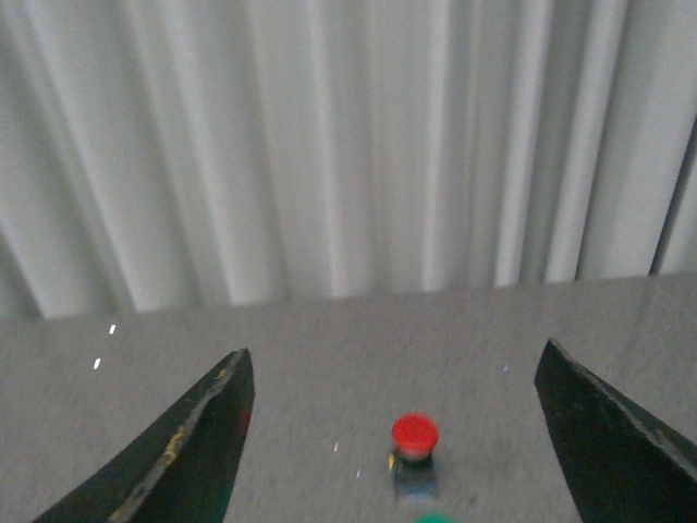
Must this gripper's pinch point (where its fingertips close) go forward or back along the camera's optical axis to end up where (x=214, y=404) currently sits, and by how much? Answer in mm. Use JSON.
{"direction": "back", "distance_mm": 24}

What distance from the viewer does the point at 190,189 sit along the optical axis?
1.986 feet

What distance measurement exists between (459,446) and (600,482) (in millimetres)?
369

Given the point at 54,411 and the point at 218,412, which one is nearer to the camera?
the point at 218,412

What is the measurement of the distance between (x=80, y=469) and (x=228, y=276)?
30.4 cm

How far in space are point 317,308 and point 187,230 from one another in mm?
224

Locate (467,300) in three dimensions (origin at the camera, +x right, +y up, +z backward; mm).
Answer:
(176, -47, -640)

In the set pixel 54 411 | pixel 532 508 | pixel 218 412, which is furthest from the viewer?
pixel 54 411

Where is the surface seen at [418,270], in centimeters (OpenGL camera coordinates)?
(10.7, -0.4, -66.0)

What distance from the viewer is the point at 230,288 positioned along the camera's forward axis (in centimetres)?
65.9

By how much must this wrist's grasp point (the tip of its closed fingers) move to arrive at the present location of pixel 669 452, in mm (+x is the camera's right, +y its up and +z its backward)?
(42, -8, 34)

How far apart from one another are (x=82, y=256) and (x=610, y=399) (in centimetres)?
72.8

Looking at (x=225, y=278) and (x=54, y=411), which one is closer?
(x=54, y=411)

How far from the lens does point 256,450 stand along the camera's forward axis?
1.414ft

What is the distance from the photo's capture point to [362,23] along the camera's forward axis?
1.680ft

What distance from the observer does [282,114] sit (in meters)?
0.563

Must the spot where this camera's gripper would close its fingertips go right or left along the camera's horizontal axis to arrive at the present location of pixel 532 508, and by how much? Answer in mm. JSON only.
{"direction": "right", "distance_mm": 144}

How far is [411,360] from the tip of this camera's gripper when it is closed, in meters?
0.444

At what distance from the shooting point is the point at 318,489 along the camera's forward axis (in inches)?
15.27

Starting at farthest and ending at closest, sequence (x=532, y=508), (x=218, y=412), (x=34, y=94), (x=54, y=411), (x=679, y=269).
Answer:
(x=679, y=269) → (x=34, y=94) → (x=54, y=411) → (x=532, y=508) → (x=218, y=412)

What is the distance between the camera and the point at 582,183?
590 mm

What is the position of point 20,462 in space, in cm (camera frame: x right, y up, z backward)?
(-33.7, -19.9, -44.3)

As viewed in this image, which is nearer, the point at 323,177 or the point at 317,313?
the point at 323,177

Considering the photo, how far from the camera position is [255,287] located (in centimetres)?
66.6

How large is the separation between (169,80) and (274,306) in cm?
33.7

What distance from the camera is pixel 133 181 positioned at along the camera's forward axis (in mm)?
585

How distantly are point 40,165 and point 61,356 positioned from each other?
0.261m
